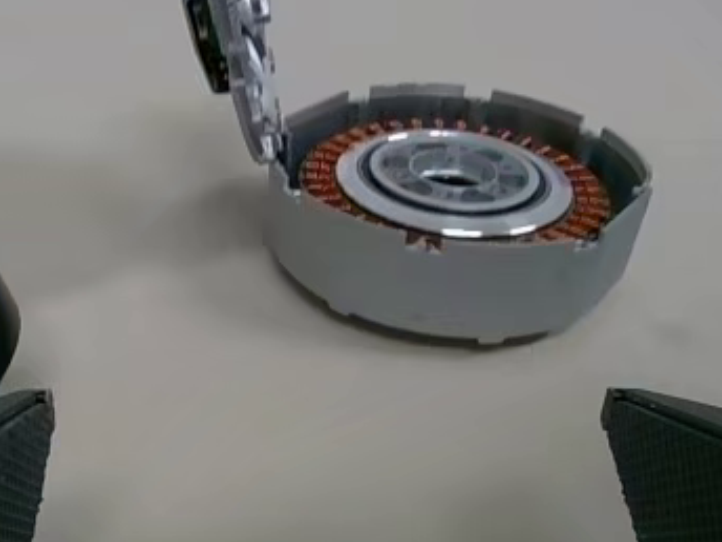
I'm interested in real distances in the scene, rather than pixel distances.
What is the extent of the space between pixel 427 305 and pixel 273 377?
3.8cm

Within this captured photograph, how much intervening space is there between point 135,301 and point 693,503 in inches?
5.85

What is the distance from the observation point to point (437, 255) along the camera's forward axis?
0.18 meters

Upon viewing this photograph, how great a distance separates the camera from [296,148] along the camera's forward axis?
22.3cm

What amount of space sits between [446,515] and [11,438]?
87mm

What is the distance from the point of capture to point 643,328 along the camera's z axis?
8.32 inches

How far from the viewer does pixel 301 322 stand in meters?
0.20

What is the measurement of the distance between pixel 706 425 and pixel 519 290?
0.316 ft

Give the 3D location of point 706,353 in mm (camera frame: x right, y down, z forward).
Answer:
(81, 20, 203)

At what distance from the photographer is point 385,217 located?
19.2 cm

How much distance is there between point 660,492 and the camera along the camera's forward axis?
0.09m

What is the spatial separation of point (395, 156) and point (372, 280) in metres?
0.05

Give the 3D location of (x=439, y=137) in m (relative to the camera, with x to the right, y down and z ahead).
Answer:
(0.021, -0.035, 0.230)

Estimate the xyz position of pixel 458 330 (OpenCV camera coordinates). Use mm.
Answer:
(21, 14, 187)

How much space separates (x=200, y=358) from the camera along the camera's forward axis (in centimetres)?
18.8

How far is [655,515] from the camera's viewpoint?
9.4 cm

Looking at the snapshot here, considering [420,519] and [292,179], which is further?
[292,179]

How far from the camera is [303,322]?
0.661 feet

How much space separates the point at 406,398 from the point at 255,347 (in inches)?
1.48
